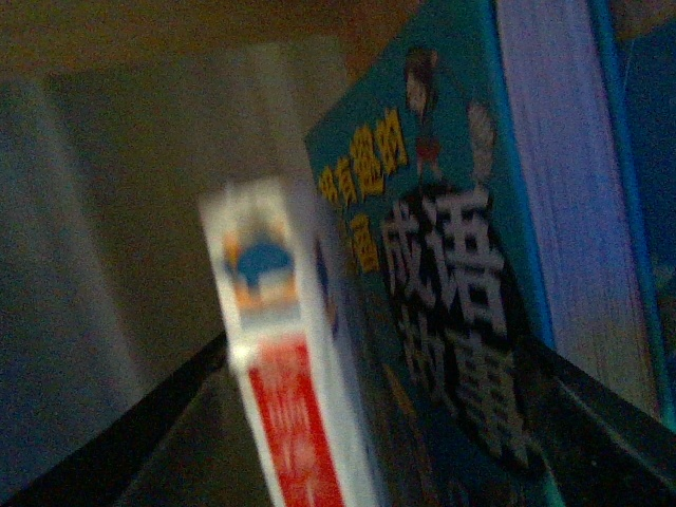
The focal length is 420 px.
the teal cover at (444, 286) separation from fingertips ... 0.05 m
